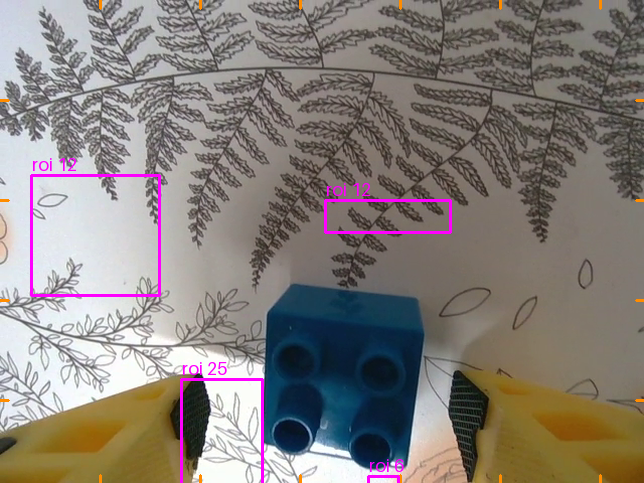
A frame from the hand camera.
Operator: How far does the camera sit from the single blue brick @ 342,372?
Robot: Roughly 7.8 centimetres
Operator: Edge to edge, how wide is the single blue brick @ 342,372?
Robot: Roughly 3.1 centimetres
